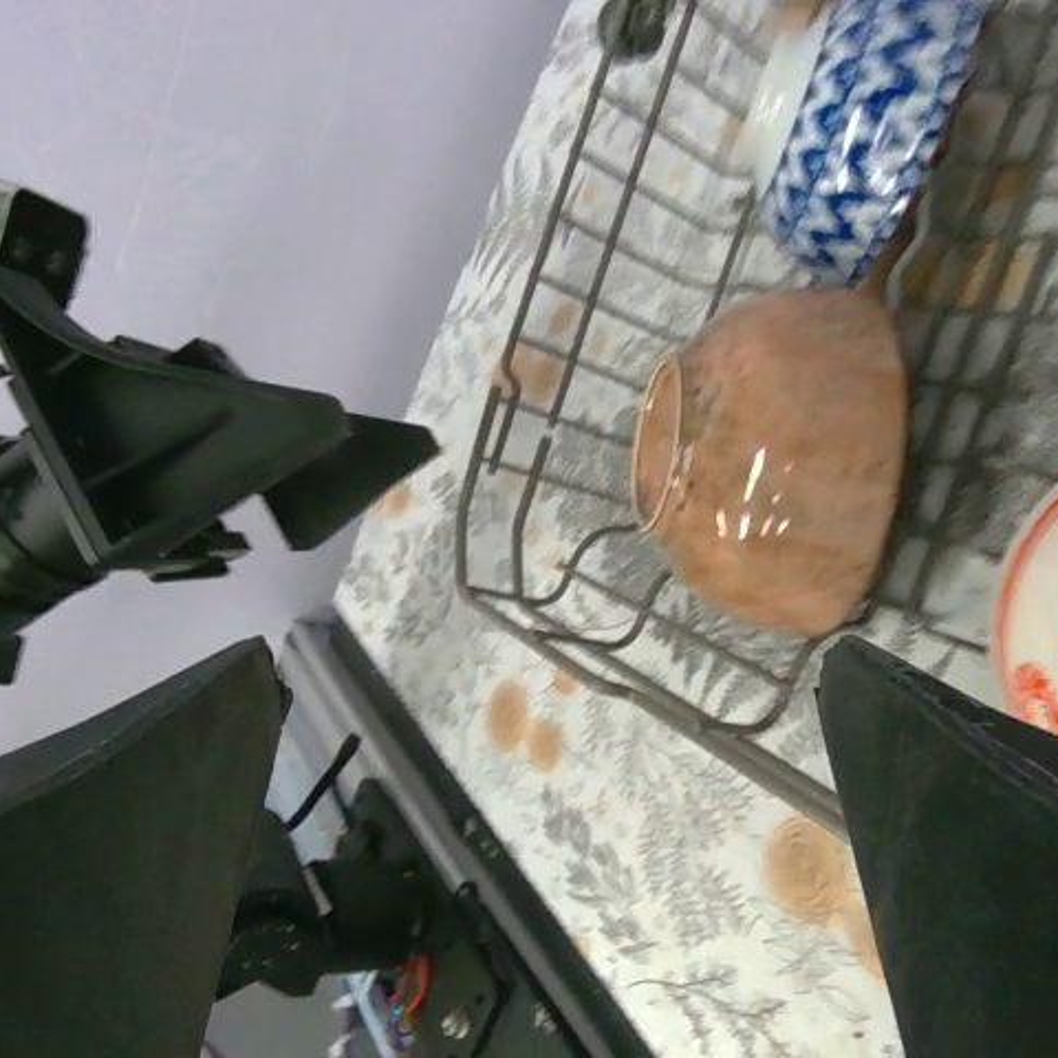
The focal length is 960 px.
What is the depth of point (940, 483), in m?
0.360
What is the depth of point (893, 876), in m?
0.118
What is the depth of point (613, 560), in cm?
49.9
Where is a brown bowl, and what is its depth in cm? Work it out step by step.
Location: (774, 406)
Edges: (741, 619), (795, 293)
Size in pixels = √((795 − 741)² + (619 − 293)²) = 330 px
Actual size ≈ 11.2 cm
Distance from the camera = focal length × actual size / size in pixels = 960 × 11.2 / 330 = 32.6 cm
